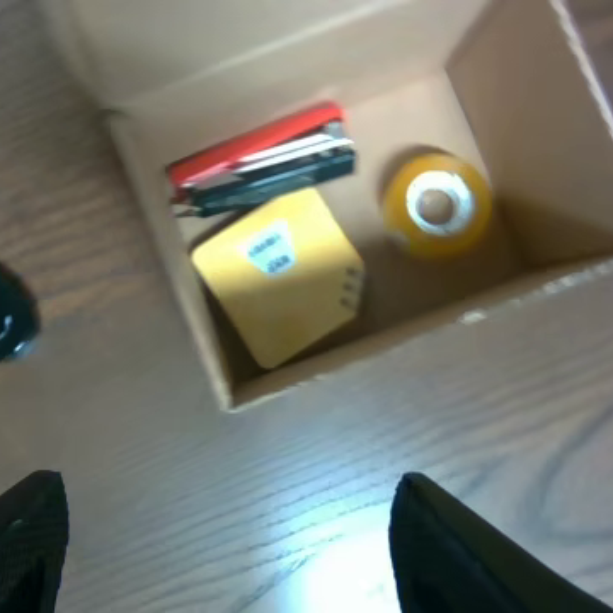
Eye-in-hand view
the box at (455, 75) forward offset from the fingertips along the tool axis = 0.274 m
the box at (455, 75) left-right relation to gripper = right
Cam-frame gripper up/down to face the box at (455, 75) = up
